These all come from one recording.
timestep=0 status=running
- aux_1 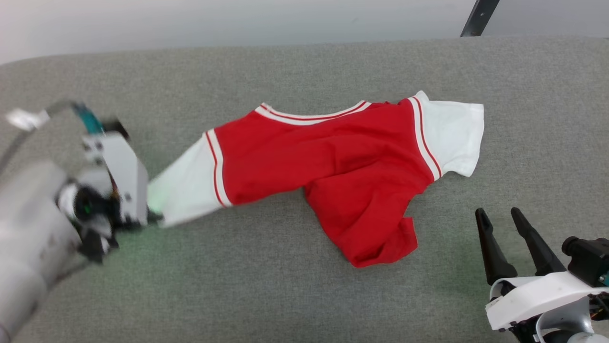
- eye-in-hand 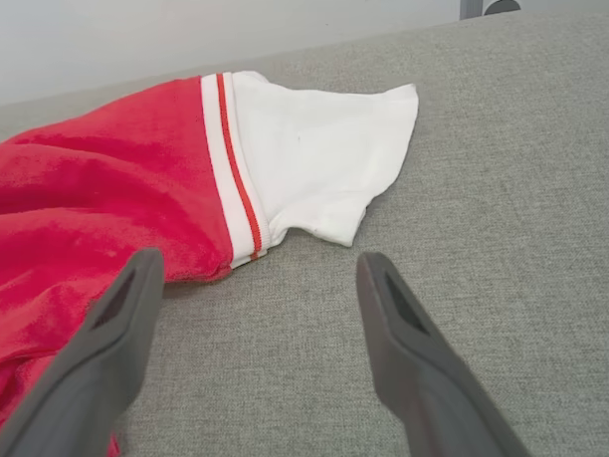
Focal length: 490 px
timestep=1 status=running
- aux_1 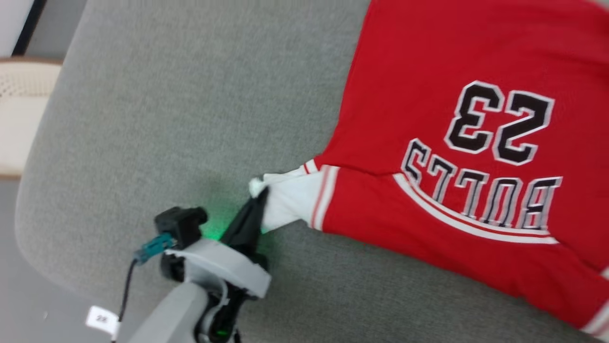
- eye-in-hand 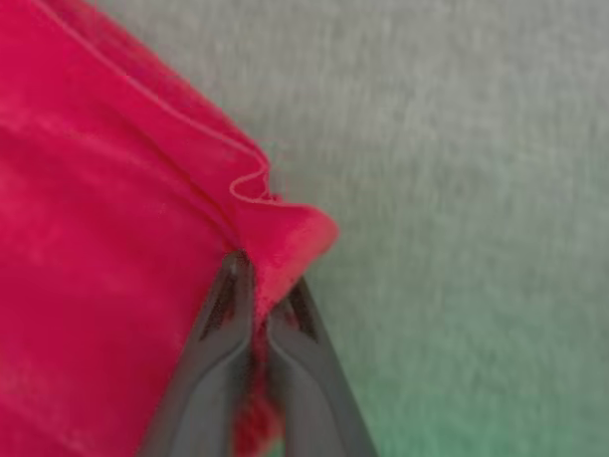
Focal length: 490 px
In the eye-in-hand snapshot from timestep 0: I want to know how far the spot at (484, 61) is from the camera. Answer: I'd say 13.1 inches.
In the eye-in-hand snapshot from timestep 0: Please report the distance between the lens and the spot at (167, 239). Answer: Somewhere near 8.7 inches.
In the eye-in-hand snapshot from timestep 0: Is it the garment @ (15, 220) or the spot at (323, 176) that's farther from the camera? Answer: The spot at (323, 176) is the farther one.
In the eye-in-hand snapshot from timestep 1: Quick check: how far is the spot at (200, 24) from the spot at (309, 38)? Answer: My estimate is 0.9 inches.
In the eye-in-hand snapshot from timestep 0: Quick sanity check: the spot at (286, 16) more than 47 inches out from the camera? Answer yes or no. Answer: No.
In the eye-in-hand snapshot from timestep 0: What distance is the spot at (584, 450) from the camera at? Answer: Looks like 6.6 inches.
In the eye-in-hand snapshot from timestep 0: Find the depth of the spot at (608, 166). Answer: Approximately 9.7 inches.
